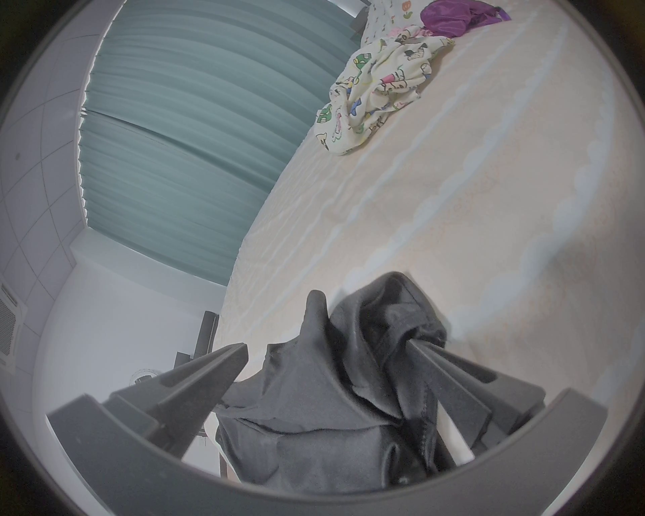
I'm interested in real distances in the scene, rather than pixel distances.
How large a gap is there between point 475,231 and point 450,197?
34 mm

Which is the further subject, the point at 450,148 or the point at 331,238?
the point at 331,238

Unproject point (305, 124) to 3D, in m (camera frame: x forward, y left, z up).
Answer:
(1.173, 0.133, 1.062)

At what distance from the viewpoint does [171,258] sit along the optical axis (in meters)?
1.826

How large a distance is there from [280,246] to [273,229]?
0.485 feet

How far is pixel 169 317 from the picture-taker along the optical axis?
5.624 ft

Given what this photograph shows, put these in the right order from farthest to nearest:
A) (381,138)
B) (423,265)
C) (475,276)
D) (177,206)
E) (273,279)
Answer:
(177,206) > (273,279) > (381,138) > (423,265) > (475,276)

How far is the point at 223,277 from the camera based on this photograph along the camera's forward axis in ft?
7.414

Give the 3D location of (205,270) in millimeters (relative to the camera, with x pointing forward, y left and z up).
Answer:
(2105, 1597, -173)

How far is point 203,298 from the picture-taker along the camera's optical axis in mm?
2124

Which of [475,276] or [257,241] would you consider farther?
[257,241]

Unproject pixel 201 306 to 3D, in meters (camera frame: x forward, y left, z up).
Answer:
(2.054, 1.663, -0.663)

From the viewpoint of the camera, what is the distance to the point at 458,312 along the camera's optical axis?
0.080 metres

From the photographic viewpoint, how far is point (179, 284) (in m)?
1.970

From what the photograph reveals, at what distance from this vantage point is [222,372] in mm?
63

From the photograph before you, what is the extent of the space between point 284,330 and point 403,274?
7.48 inches

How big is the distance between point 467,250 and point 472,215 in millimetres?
24

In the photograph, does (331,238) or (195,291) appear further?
(195,291)

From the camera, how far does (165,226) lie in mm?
1522

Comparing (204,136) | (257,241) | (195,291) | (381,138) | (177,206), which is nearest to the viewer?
(381,138)

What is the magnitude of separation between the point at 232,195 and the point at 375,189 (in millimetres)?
1678

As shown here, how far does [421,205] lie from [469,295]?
79 mm

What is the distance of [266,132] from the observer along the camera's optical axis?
117.2cm
